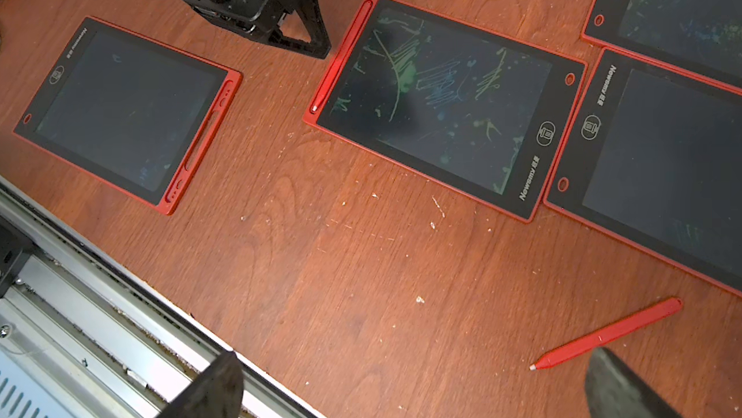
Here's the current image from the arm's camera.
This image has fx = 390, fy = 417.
Question: would 570mm of forward travel leave the gripper short of the tablet at 441,94
Answer: No

Question: From the wrist camera view, is the tablet at 441,94 on the gripper's left side?
Answer: No

Question: Compute the distance along the gripper's forward axis from the finger tips to the red stylus. No need to be exact.
Answer: 134mm

Question: What's the sideways correction so the jaws line up with the red stylus? No need to be exact.
Answer: 131mm right

